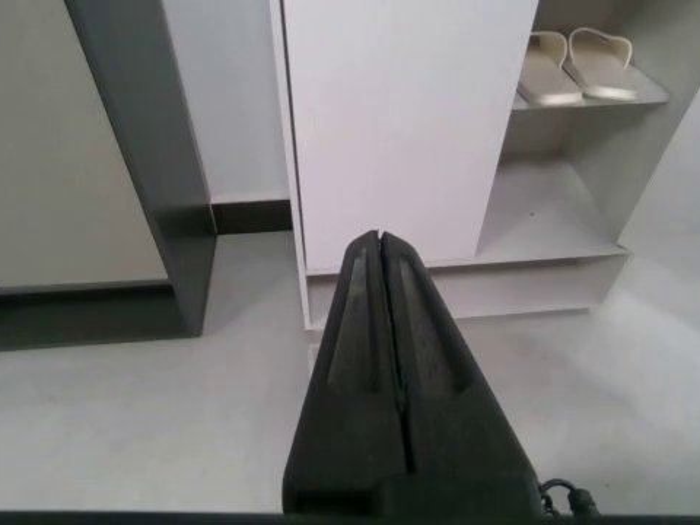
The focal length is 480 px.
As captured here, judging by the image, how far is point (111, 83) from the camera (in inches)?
19.94

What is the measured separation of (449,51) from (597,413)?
0.576m

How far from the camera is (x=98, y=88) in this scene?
1.618 feet

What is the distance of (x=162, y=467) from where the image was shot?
682mm

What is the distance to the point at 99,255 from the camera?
25.87 inches

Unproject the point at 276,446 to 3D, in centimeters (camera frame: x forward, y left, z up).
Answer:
(70.3, 10.8, -27.1)

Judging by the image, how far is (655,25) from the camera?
26.43 inches

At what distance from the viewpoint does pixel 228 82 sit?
2.638 feet

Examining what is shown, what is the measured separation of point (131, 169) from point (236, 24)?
1.049 feet

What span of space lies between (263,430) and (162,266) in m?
0.285

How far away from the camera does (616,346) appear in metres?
0.818

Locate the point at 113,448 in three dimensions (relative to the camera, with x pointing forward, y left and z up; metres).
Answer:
(0.699, 0.349, -0.274)

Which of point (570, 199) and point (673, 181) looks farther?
point (570, 199)

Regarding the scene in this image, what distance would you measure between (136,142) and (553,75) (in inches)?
21.62

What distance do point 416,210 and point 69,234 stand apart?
45.9 centimetres

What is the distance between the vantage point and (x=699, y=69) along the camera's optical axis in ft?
1.944

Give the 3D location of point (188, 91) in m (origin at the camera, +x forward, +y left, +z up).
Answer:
(0.809, 0.271, 0.287)

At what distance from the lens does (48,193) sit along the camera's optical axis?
0.577 m

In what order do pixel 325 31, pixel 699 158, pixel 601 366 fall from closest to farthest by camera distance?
pixel 325 31 → pixel 699 158 → pixel 601 366

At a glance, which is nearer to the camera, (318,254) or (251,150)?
(318,254)

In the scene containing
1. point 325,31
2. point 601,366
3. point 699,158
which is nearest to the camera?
point 325,31

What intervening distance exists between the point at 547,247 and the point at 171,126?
0.609 metres

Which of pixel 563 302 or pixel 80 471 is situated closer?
pixel 80 471
